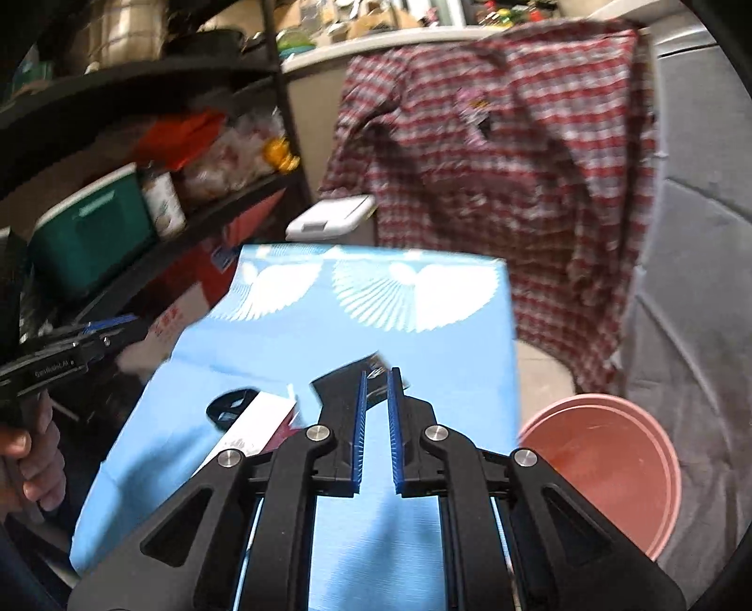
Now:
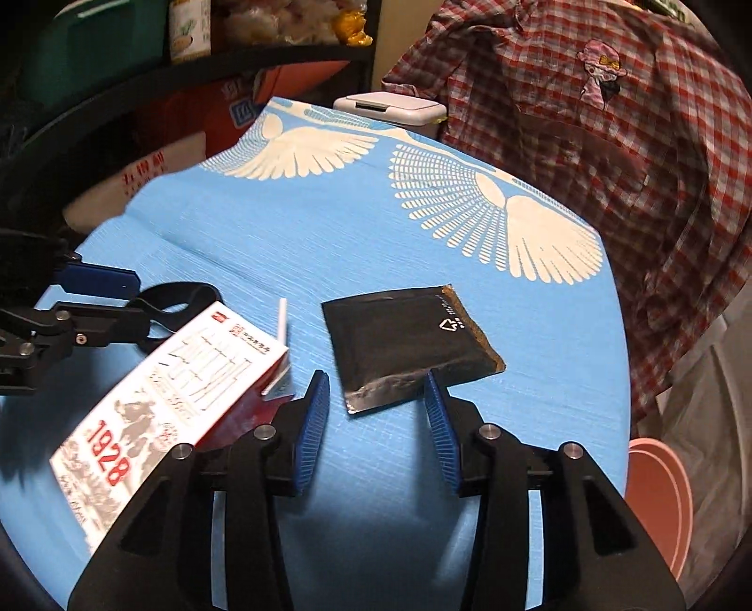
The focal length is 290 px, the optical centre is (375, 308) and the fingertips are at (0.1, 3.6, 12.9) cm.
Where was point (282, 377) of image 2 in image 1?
[297, 416]
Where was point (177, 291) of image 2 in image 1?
[234, 395]
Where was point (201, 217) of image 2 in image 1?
[227, 352]
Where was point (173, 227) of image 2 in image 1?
[210, 360]
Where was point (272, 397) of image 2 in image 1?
[294, 427]
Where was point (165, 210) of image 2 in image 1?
[199, 350]
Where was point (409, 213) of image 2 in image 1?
[350, 315]
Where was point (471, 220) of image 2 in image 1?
[391, 303]
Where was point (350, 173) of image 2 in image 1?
[309, 297]
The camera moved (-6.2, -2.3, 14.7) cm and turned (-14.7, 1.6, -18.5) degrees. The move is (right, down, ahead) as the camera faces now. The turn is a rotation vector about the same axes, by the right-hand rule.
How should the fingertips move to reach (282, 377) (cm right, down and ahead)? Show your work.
Match in image 1: (297, 416)
Lens distortion: too large to triangulate
Depth by eye ≈ 11.5 cm
Right of the camera ≈ -3.9 cm
Down from the camera ≈ 2.9 cm
Offset = (right, down, depth) - fingertips = (-3.9, 2.9, 11.5) - (0.1, 3.6, 12.9) = (-4.0, -0.7, -1.4) cm
Would closing now pinch that exact spot? maybe
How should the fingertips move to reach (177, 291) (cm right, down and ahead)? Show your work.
Match in image 1: (234, 395)
Lens distortion: too large to triangulate
Depth by eye ≈ 14.0 cm
Right of the camera ≈ -11.6 cm
Down from the camera ≈ -1.0 cm
Offset = (right, down, depth) - fingertips = (-11.6, -1.0, 14.0) - (0.1, 3.6, 12.9) = (-11.7, -4.6, 1.1) cm
Would closing now pinch that exact spot? no
